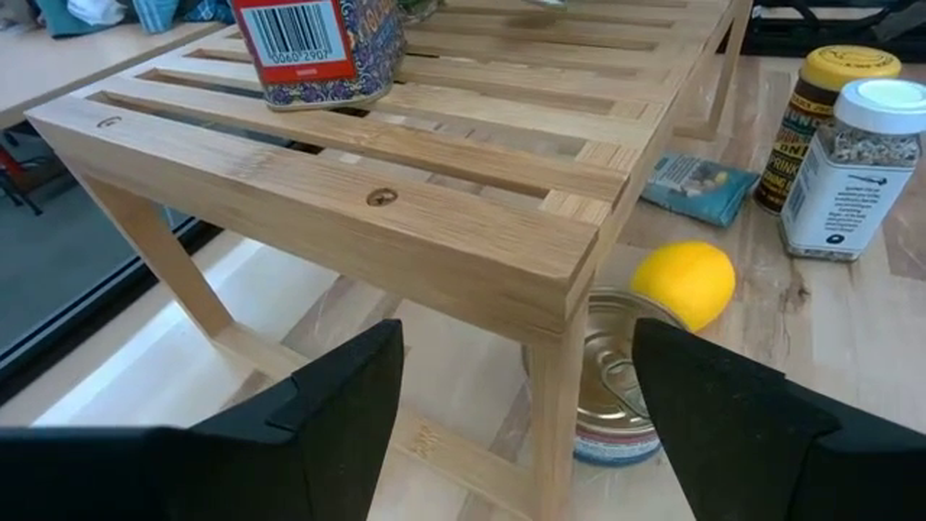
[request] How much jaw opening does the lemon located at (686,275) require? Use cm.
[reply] It's about 5.0 cm across.
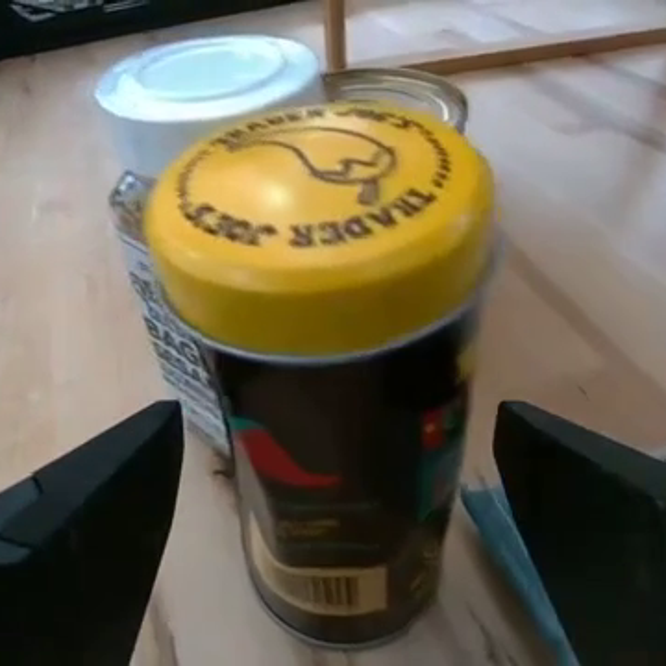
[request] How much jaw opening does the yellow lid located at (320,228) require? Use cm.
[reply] It's about 4.4 cm across.
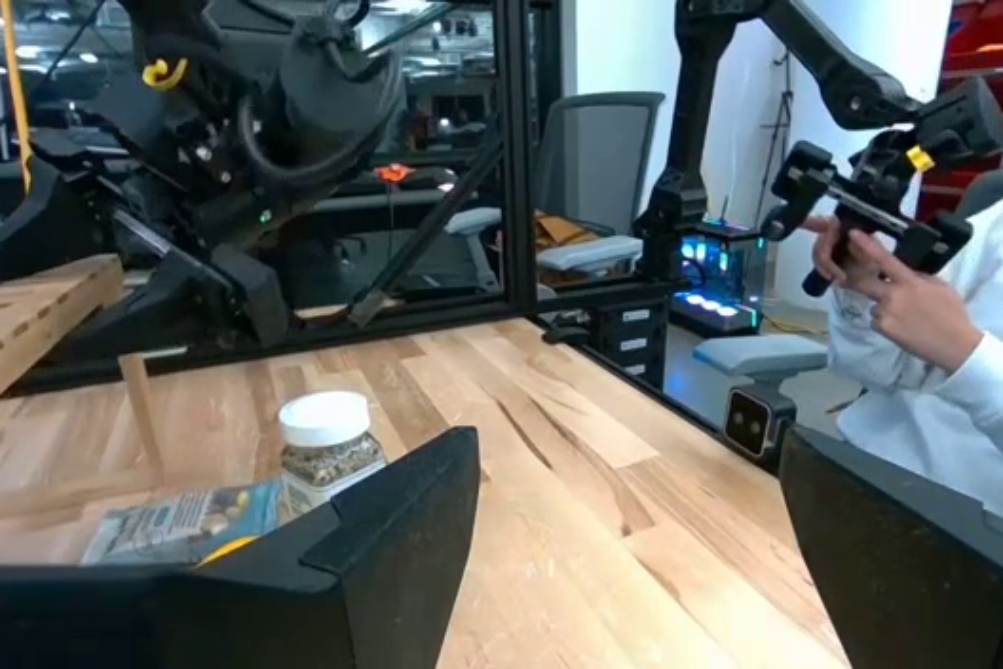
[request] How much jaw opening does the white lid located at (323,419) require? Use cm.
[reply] It's about 4.4 cm across.
